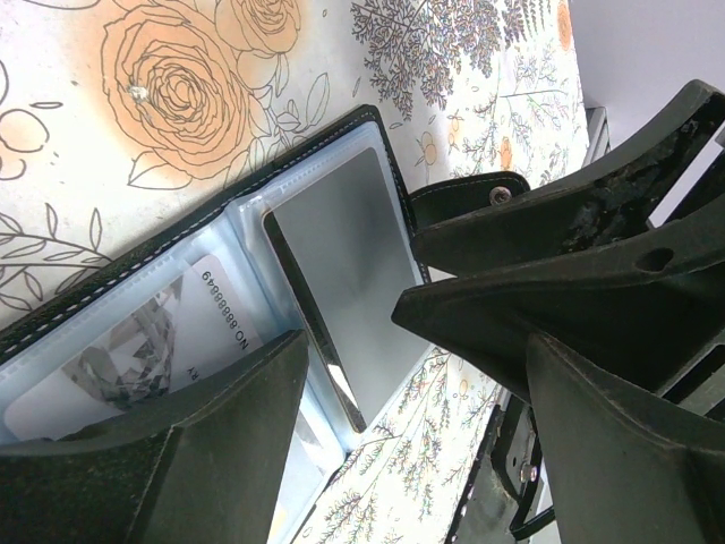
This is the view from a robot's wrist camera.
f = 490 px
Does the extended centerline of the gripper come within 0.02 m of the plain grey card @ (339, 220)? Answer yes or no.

No.

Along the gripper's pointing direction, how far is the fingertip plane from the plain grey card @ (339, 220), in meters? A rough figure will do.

~0.03 m.

